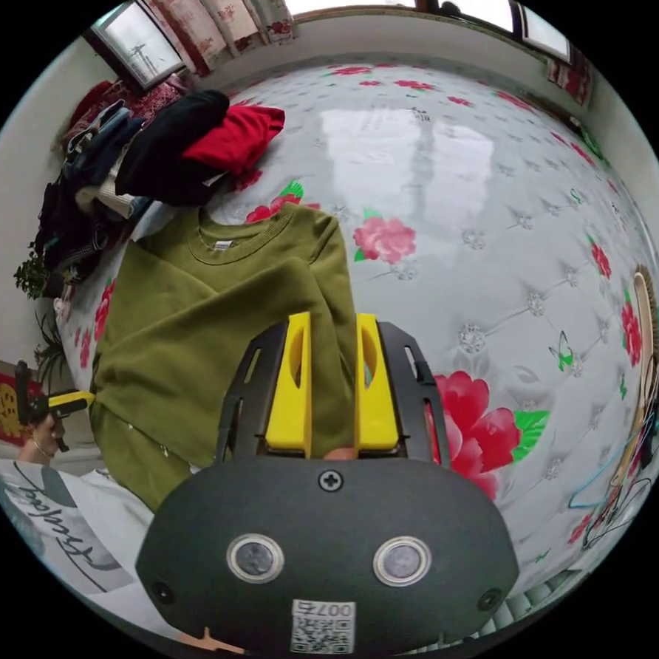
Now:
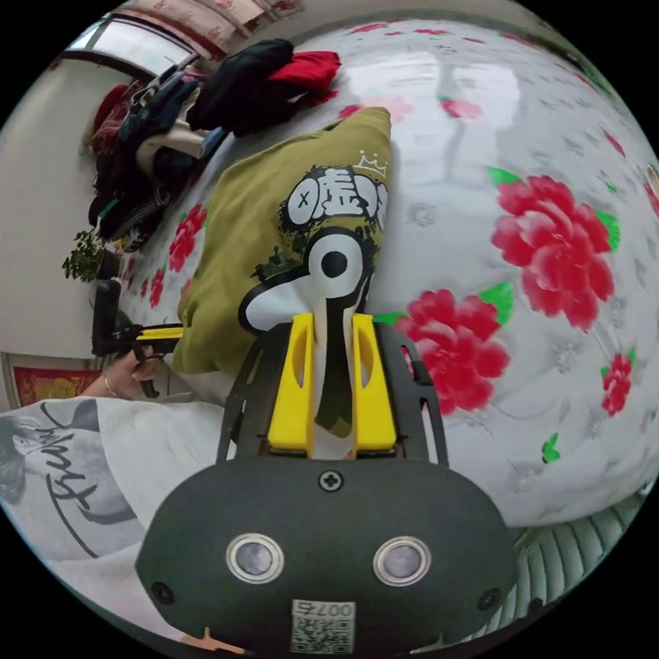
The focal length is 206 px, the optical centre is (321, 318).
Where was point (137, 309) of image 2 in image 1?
[71, 354]
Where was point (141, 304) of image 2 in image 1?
[74, 352]
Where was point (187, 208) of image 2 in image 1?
[113, 272]
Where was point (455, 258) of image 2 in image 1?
hidden
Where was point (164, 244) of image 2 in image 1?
[93, 301]
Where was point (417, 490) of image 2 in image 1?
on the gripper
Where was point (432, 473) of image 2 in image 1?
on the gripper
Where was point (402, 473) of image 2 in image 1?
on the gripper
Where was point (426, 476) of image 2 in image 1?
on the gripper
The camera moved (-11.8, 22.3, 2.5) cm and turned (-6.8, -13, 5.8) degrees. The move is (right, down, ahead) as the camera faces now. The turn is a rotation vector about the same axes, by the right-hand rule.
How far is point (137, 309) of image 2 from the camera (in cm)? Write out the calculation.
In image 1: (71, 354)
Lens distortion: too large to triangulate
Depth ≈ 67.7 cm
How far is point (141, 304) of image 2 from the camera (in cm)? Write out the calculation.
In image 1: (74, 352)
Lens distortion: too large to triangulate
Depth ≈ 65.3 cm
